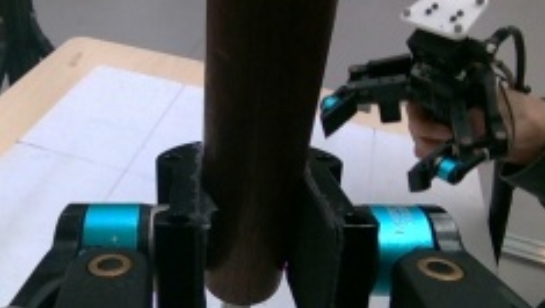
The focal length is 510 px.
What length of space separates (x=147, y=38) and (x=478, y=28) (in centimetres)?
164.8

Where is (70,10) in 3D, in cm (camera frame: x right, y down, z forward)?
(-91.6, -65.6, 218.4)

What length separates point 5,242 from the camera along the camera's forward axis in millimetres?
414

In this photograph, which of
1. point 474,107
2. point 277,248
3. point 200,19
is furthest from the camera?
point 200,19

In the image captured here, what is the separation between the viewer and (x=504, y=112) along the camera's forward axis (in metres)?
0.427

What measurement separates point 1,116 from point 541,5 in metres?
3.177

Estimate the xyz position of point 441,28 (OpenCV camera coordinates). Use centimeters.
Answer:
(12.2, -9.2, 39.4)

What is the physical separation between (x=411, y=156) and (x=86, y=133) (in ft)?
1.252

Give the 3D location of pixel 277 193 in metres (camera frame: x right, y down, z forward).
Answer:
(0.000, 0.007, 0.092)

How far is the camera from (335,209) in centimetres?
8.3

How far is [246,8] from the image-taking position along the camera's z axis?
0.237ft

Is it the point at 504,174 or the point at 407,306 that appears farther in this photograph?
the point at 504,174

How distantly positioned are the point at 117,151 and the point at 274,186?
1.565 feet

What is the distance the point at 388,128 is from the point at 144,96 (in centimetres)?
31.3

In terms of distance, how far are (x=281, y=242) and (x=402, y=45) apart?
2.368 meters

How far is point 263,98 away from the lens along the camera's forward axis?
8.0cm

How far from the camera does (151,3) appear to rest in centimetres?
235.9

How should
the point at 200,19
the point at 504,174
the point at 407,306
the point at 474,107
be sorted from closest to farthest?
the point at 407,306 → the point at 474,107 → the point at 504,174 → the point at 200,19

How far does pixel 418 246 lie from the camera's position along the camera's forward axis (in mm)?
82

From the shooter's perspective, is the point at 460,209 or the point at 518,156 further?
the point at 460,209

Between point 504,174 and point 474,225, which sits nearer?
point 504,174

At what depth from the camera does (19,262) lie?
40.0 cm

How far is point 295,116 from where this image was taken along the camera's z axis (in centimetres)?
8.4
